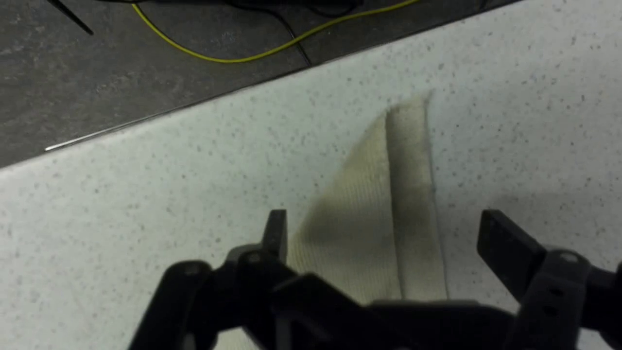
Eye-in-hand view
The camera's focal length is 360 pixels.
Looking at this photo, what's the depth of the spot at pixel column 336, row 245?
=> Somewhere near 0.189m.
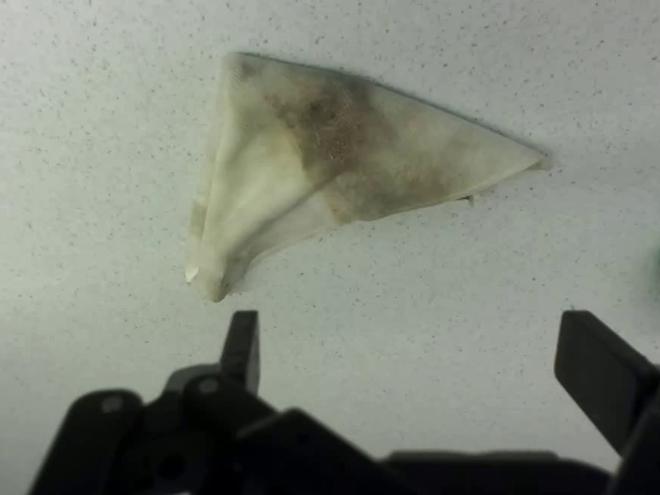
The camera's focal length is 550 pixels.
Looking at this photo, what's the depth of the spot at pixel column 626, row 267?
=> Somewhere near 0.431m.
